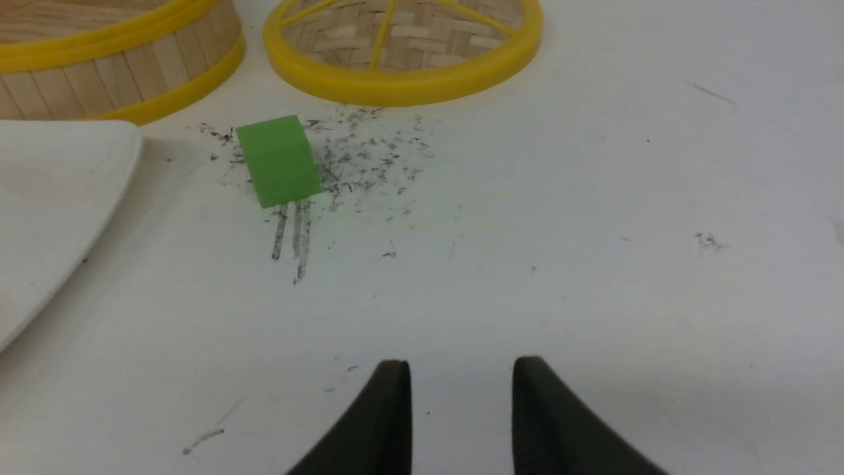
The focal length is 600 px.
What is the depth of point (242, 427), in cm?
24.0
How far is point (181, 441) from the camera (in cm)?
23.6
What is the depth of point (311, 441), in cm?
23.4
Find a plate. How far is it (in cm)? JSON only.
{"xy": [68, 160], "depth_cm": 36.7}
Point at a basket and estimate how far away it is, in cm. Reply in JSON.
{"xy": [107, 58], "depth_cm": 37.8}
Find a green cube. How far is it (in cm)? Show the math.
Position in the image: (273, 140)
Opposite edges: (267, 120), (291, 201)
Span in pixels = sqrt((291 - 267)^2 + (201 - 120)^2) = 84 px
True span: about 4.7 cm
Depth = focal length * true span / span in pixels = 600 * 4.7 / 84 = 33.6 cm
